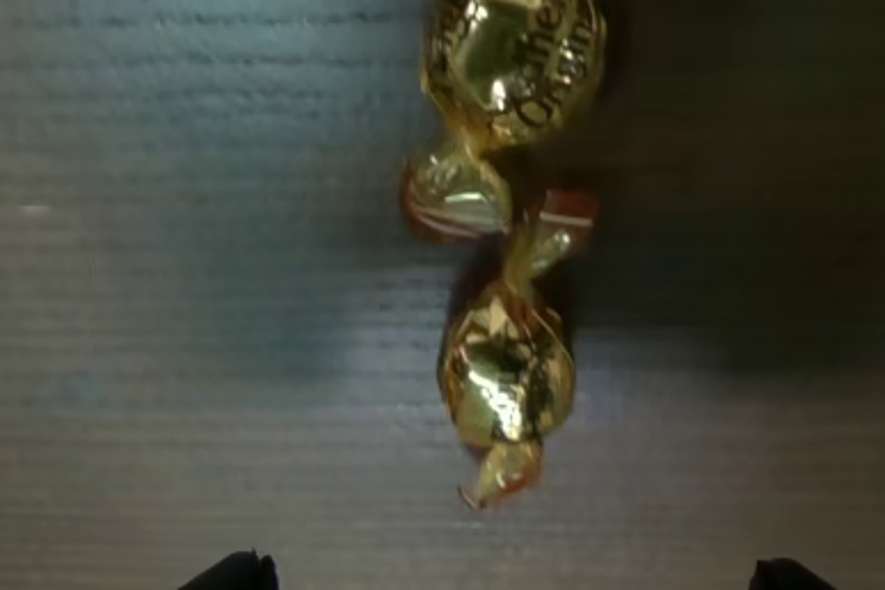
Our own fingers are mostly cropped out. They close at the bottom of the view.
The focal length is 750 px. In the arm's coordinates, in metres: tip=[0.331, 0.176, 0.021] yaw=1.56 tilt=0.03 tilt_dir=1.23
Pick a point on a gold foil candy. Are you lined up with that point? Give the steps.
Gold foil candy: at (508, 371)
Going straight down, the gripper lands at: (522, 454)
Gap right in the image ≈ -0.002 m
Gap up in the image ≈ 0.016 m
Image right, in the arm's axes = (cos(yaw), sin(yaw)) = (cos(1.56), sin(1.56)) = (0.011, 1.000)
Image up, in the arm's axes = (-sin(yaw), cos(yaw)) = (-1.000, 0.011)
Move = gap right × image right + gap up × image up = -0.002 × (0.011, 1.000) + 0.016 × (-1.000, 0.011) = (-0.016, -0.002) m
New position = tip + move = (0.331, 0.176) + (-0.016, -0.002) = (0.315, 0.174) m
Distance to move = √((-0.016)² + (-0.002)²) = 0.016 m
Lined up (within 0.02 m)? 0.016 < 0.02, so yes
